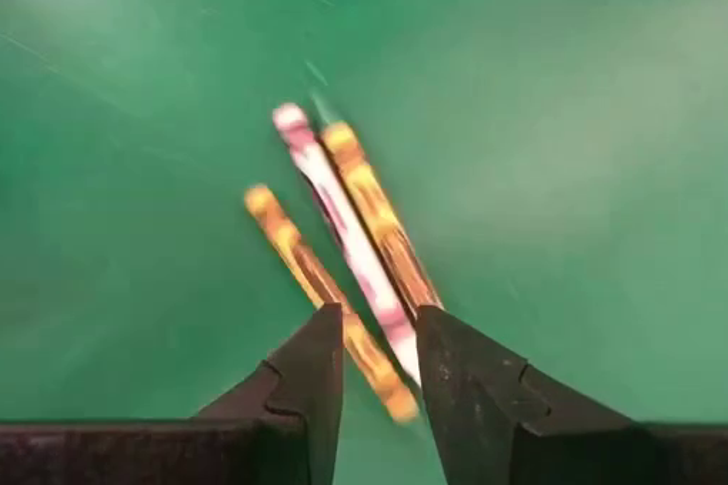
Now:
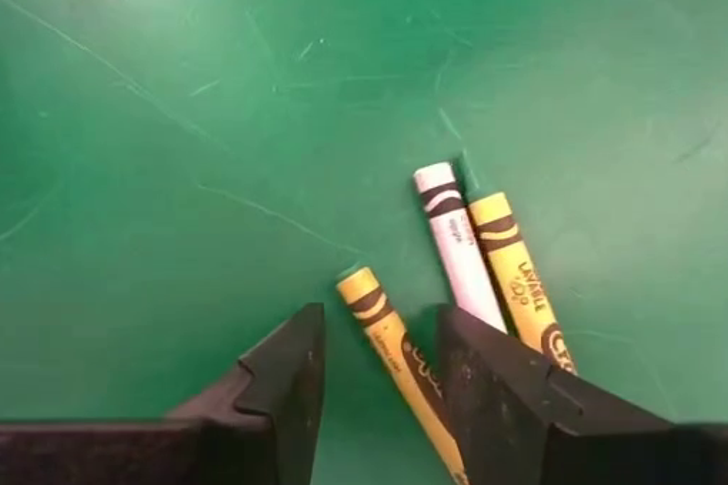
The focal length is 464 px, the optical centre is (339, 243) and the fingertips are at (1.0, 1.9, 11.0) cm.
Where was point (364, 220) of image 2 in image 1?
[246, 153]
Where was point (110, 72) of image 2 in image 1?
[33, 57]
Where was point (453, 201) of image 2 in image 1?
[306, 135]
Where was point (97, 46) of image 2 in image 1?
[19, 36]
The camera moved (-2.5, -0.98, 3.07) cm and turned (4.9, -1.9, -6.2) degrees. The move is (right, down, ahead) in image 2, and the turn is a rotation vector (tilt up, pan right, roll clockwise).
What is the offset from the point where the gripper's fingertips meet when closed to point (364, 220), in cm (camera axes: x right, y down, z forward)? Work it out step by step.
Match in image 1: (246, 153)
Lens distortion: small
Corrected for the turn = (246, 153) rotated by (-4.9, 1.9, 6.2) degrees = (271, 185)
Parallax in x = 271 - 364 = -93 px
Pixels from centre = 271 - 339 = -68 px
Depth = (focal length * move right - pixels from centre * move ahead) / parallax = (464 * (-2.5) - (-68) * 3.07) / (-93) = (-1160 - (-208.76)) / (-93) = -951.24 / (-93) = 10.2 cm
Right of the camera = (x - centre x) * depth / focal length = (364 - 339) * 10.2 / 464 = 0.5 cm
Down from the camera = (y - centre y) * depth / focal length = (220 - 243) * 10.2 / 464 = -0.5 cm
Offset = (right, down, depth) - fingertips = (0.5, -0.5, 10.2) - (1.0, 1.9, 11.0) = (-0.5, -2.4, -0.8) cm
Would the fingertips close on that exact spot? no
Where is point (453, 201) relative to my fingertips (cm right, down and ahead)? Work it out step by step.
Match in image 1: (306, 135)
Lens distortion: small
Corrected for the turn = (306, 135) rotated by (-4.9, 1.9, 6.2) degrees = (331, 174)
Parallax in x = 331 - 453 = -122 px
Pixels from centre = 331 - 339 = -8 px
Depth = (focal length * move right - pixels from centre * move ahead) / parallax = (464 * (-2.5) - (-8) * 3.07) / (-122) = (-1160 - (-24.56)) / (-122) = -1135.44 / (-122) = 9.3 cm
Right of the camera = (x - centre x) * depth / focal length = (453 - 339) * 9.3 / 464 = 2.3 cm
Down from the camera = (y - centre y) * depth / focal length = (201 - 243) * 9.3 / 464 = -0.8 cm
Offset = (right, down, depth) - fingertips = (2.3, -0.8, 9.3) - (1.0, 1.9, 11.0) = (1.3, -2.7, -1.7) cm
Would the fingertips close on that exact spot? no
